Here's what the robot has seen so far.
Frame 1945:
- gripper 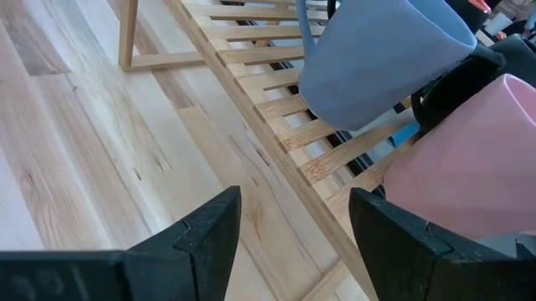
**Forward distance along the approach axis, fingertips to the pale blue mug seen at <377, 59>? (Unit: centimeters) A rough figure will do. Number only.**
9

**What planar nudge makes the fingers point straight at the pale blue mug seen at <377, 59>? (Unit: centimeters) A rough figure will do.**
right 5; up 5

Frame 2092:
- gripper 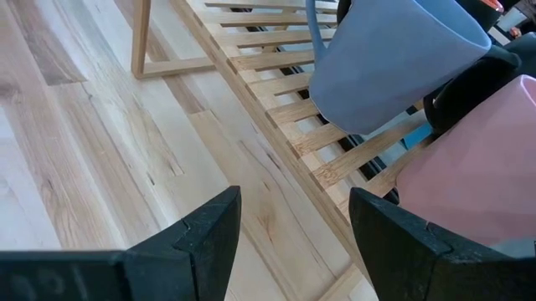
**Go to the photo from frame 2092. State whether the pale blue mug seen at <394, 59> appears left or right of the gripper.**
right

